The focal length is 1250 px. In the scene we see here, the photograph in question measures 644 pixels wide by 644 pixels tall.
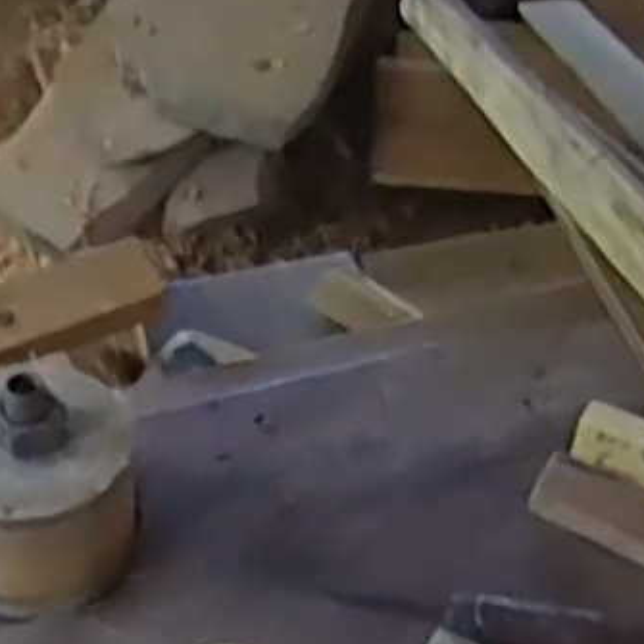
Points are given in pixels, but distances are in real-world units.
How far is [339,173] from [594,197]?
1.325 meters

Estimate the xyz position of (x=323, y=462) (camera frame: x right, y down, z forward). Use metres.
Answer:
(0.001, 0.078, 0.694)

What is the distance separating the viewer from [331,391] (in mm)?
732

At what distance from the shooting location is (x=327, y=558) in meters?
0.645

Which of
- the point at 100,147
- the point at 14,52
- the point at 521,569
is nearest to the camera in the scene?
the point at 521,569

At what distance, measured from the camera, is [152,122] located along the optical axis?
6.089 feet

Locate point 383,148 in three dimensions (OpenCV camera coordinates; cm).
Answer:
(9.8, -27.8, 201.9)

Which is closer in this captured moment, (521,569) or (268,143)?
(521,569)

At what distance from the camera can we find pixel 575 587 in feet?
2.098

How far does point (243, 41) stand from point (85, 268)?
1132mm

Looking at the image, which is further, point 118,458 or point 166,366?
point 166,366

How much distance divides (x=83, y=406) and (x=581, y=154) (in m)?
0.413

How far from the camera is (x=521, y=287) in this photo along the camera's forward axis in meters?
1.843

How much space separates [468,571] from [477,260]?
134.2 centimetres

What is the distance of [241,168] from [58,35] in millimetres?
583

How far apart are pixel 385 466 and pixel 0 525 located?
226mm

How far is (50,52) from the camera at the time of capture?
2216 millimetres

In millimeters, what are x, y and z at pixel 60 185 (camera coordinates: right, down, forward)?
(-375, -196, 1777)

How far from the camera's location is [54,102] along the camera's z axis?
1.836 metres

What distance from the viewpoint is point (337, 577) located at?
0.636 metres

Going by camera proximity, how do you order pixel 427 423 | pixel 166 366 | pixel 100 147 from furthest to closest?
pixel 100 147 → pixel 166 366 → pixel 427 423

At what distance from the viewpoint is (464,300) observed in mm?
1900

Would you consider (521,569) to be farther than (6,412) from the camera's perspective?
Yes
